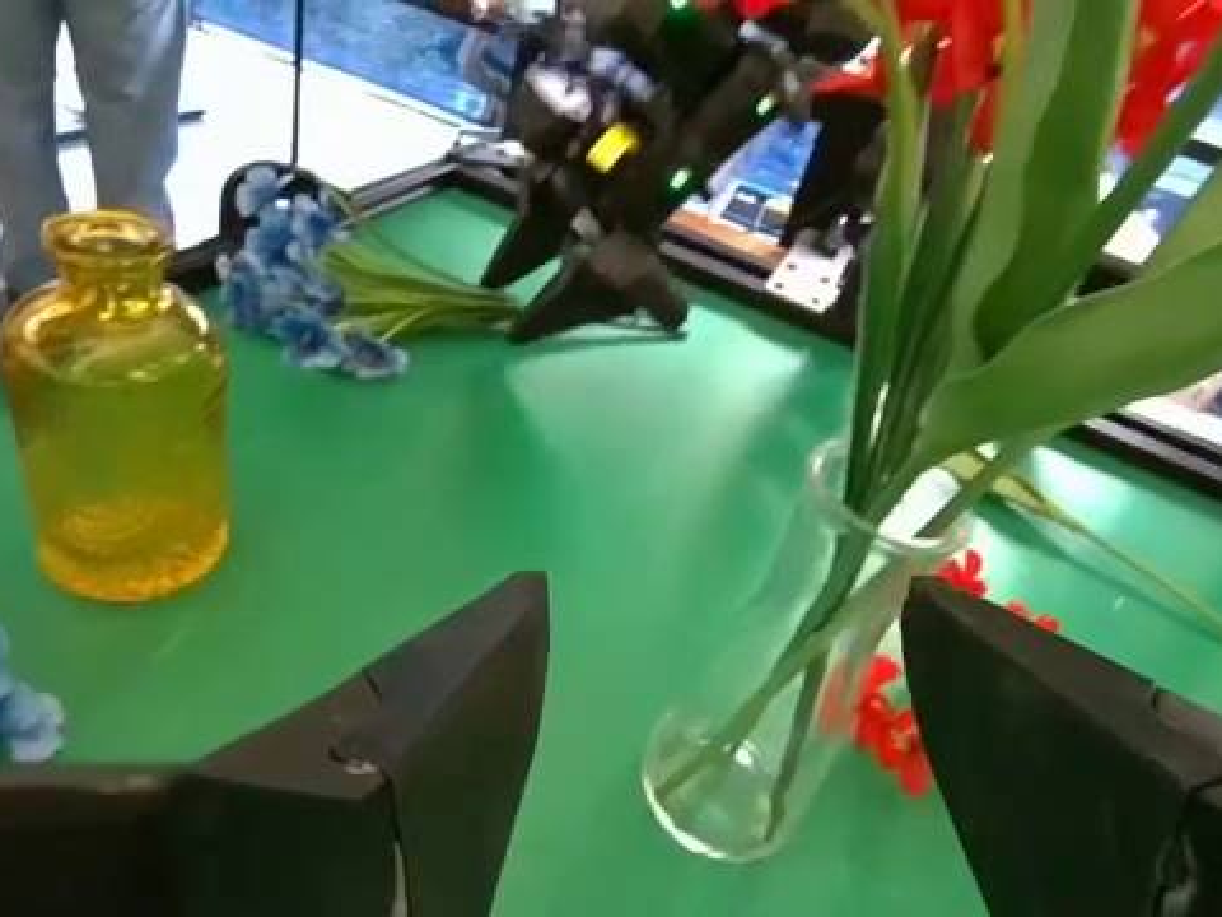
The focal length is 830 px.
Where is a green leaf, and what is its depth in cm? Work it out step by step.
Position in the image: (1098, 370)
Endpoints: (1155, 276), (1195, 378)
Span in the image = √((1195 − 1155)² + (378 − 276)²) = 110 px
Real span ≈ 1.8 cm
Depth = focal length × real span / span in the image = 830 × 1.8 / 110 = 13.6 cm
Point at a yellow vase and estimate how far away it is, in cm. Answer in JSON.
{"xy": [113, 370], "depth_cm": 25.5}
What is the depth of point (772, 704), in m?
0.26
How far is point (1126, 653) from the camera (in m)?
0.45
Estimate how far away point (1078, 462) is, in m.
0.64
